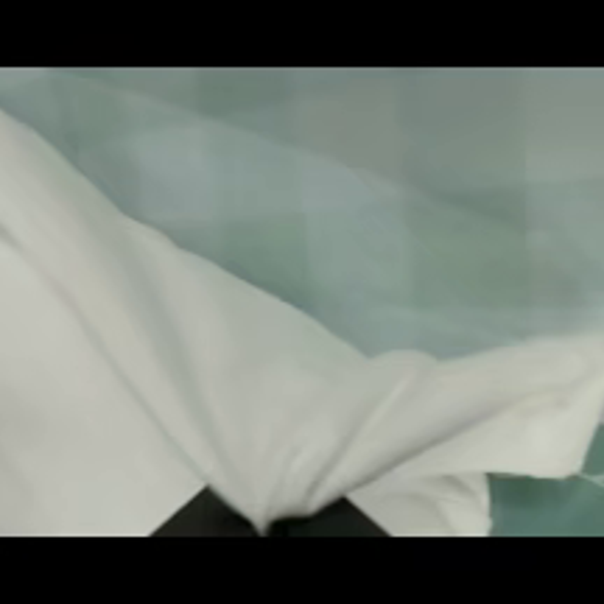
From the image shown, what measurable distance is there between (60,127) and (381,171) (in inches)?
6.11

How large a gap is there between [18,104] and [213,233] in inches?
4.67

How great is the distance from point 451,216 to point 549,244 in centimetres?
3.1

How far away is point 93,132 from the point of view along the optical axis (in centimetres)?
28.1

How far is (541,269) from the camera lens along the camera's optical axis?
20.8cm

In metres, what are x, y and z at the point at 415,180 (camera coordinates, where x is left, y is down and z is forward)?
(-0.038, -0.040, 0.219)

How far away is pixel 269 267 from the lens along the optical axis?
0.837 ft

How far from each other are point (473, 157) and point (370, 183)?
1.40 inches

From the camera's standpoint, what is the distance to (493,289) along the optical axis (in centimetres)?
21.6

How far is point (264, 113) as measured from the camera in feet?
0.784

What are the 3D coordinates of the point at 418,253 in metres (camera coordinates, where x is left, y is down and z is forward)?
(-0.040, -0.017, 0.225)

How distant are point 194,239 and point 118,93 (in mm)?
67

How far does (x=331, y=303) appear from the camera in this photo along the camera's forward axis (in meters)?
0.246

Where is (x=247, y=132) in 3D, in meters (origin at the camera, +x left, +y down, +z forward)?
(0.021, -0.064, 0.244)

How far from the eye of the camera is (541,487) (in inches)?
8.94

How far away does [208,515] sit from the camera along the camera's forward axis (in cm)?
13.7

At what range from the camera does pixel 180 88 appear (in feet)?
0.830

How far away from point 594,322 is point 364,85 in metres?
0.106
